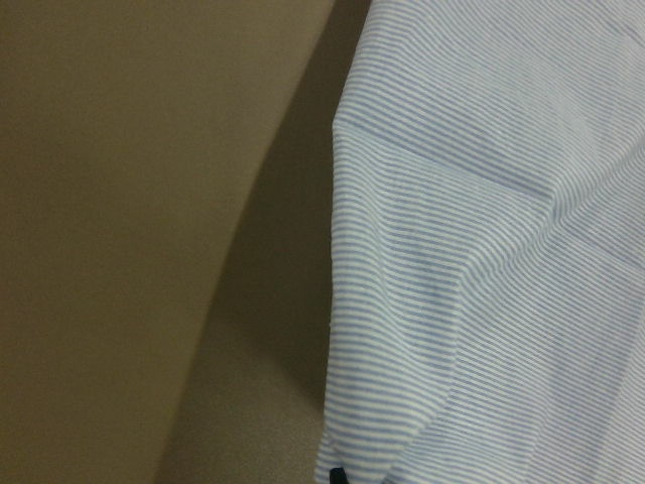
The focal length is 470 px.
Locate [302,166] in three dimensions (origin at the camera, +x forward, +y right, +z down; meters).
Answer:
(0.194, -0.008, -0.032)

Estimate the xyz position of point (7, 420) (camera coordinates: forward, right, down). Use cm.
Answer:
(16.1, -10.9, 6.1)

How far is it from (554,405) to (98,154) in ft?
0.749

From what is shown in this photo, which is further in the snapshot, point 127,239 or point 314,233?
point 314,233

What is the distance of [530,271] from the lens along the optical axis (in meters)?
0.218

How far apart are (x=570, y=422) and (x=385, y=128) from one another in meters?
0.170

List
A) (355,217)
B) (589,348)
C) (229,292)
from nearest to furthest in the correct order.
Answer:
(355,217), (229,292), (589,348)

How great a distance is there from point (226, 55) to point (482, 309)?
150 millimetres

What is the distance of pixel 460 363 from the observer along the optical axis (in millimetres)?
204

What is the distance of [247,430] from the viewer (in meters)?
0.186

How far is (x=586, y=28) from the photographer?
0.225 metres

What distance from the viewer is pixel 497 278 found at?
8.01 inches

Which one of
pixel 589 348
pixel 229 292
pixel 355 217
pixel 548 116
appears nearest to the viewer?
pixel 355 217

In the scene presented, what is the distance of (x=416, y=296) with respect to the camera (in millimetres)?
176

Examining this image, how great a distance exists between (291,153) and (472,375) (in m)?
0.124

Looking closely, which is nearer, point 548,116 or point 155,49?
point 155,49

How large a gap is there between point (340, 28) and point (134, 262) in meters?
0.127

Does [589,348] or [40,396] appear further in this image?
[589,348]

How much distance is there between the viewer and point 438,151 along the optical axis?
0.621ft

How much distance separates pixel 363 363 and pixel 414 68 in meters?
0.119

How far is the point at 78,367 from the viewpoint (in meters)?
0.168

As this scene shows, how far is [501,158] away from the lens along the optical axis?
19.4cm

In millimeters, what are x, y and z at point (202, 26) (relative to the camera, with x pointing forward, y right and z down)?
(181, -47, -84)
